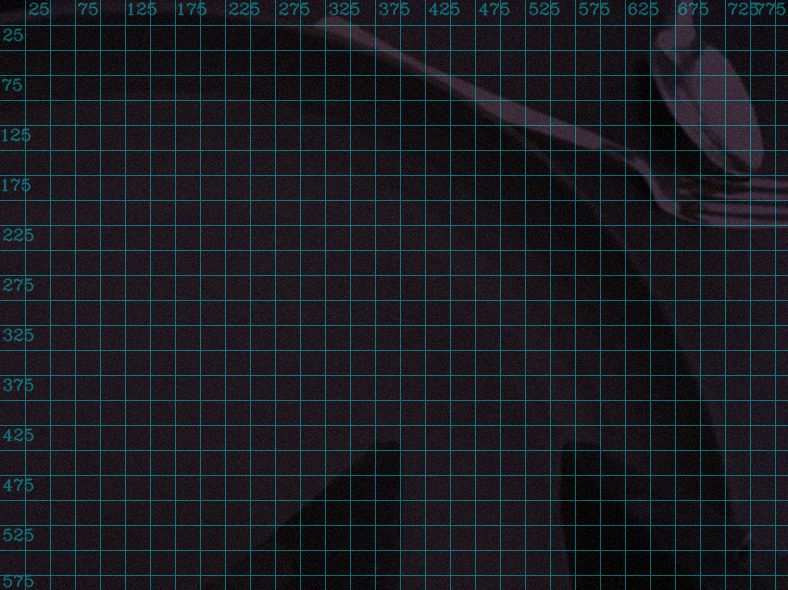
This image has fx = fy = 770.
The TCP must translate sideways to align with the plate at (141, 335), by 7.8 cm left.
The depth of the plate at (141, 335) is 18.4 cm.
